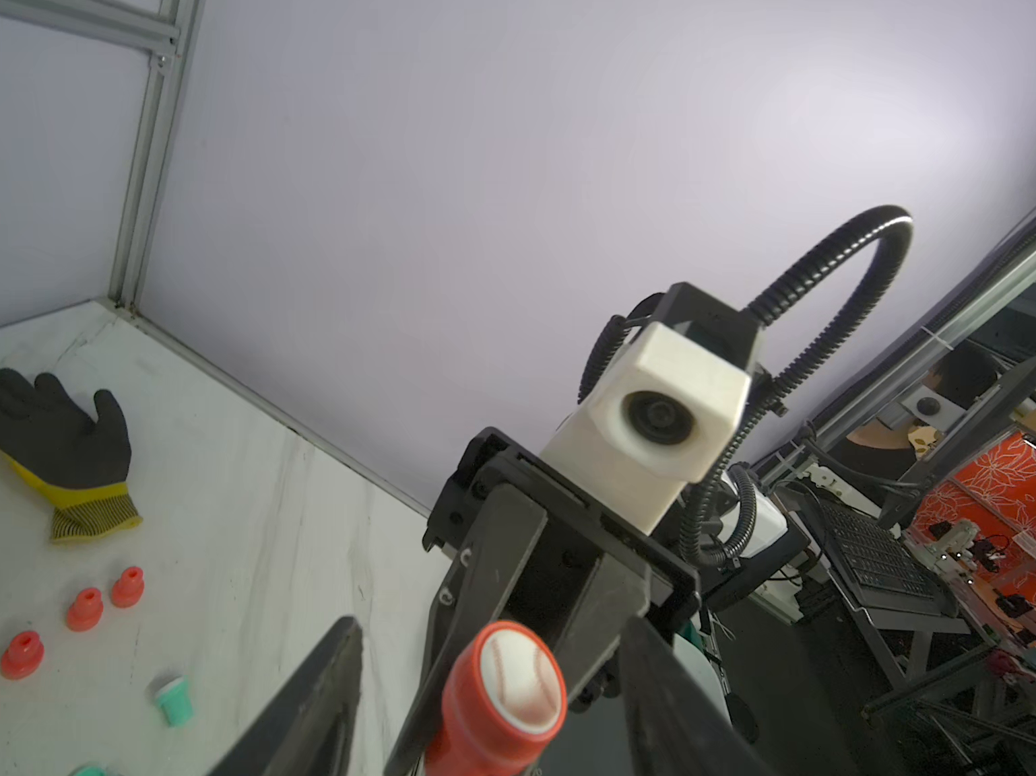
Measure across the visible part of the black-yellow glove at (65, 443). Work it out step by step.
Real span ≈ 22.8 cm
Edges: (18, 373), (123, 528)
Apparent span = √((123 - 18)² + (528 - 373)²) = 187 px
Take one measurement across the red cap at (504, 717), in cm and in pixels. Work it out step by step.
Real span ≈ 2.7 cm
Edges: (442, 699), (557, 732)
Apparent span = √((557 - 442)² + (732 - 699)²) = 120 px
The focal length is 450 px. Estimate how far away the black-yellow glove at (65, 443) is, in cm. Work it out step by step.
Depth = focal length · real span / apparent span = 450 · 22.8 / 187 = 54.9 cm
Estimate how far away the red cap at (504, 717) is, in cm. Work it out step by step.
Depth = focal length · real span / apparent span = 450 · 2.7 / 120 = 10.1 cm
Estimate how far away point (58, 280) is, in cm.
65.4
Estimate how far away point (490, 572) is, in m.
0.141
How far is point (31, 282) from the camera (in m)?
0.617
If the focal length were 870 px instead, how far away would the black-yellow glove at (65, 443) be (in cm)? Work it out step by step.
Depth = focal length · real span / apparent span = 870 · 22.8 / 187 = 106.1 cm
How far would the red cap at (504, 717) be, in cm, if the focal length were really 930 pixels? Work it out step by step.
Depth = focal length · real span / apparent span = 930 · 2.7 / 120 = 20.9 cm
